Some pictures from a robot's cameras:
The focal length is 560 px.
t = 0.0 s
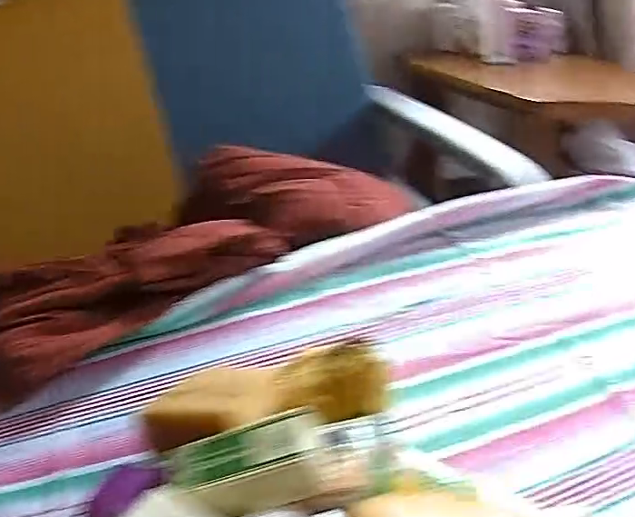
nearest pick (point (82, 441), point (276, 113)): Point (82, 441).
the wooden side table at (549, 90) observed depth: 945 mm.
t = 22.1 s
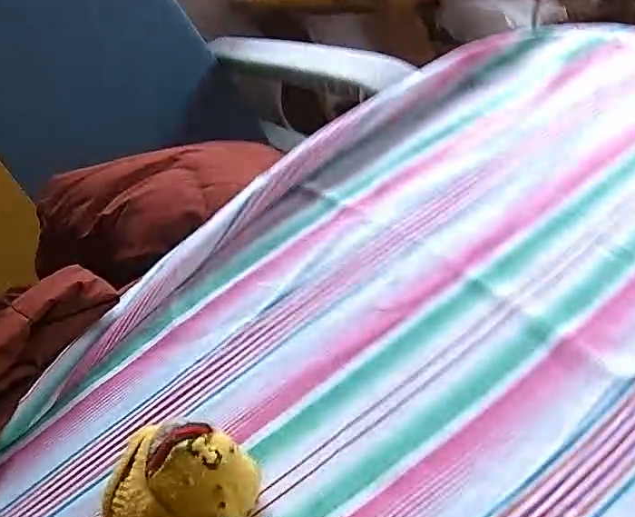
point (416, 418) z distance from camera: 240 mm.
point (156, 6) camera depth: 826 mm.
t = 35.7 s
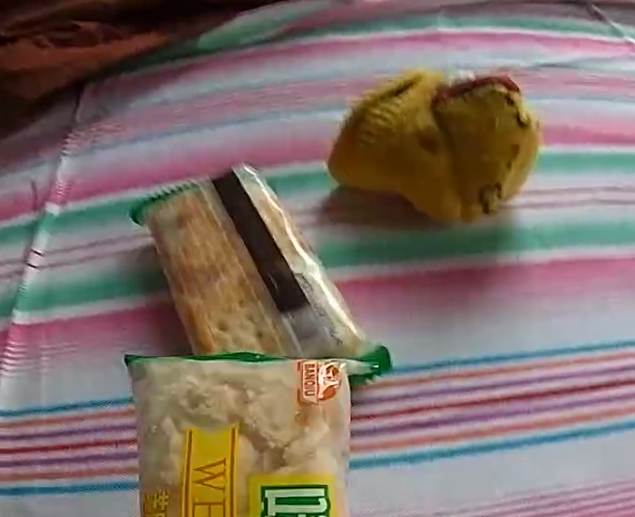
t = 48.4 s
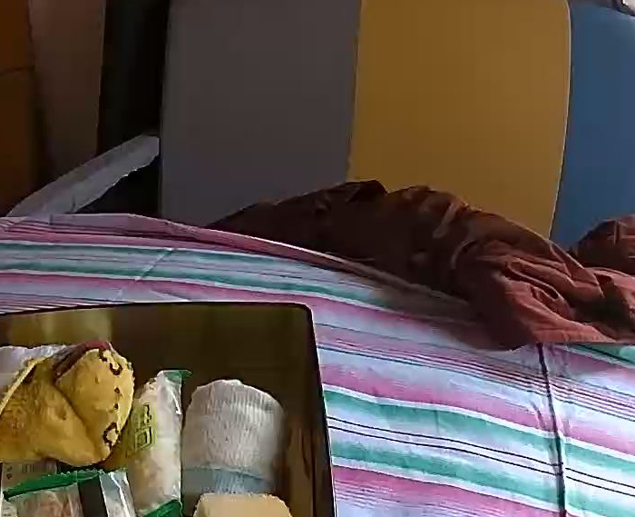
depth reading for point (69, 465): 243 mm.
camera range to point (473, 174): 967 mm.
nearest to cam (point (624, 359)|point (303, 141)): Point (624, 359).
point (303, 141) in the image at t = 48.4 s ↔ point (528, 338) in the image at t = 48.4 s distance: 708 mm.
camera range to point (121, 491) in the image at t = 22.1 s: 218 mm.
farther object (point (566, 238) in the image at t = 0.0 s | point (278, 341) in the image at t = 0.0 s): Point (566, 238) in the image at t = 0.0 s.
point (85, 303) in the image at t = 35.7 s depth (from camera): 214 mm.
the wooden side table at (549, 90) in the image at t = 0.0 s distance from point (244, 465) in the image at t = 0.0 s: 942 mm.
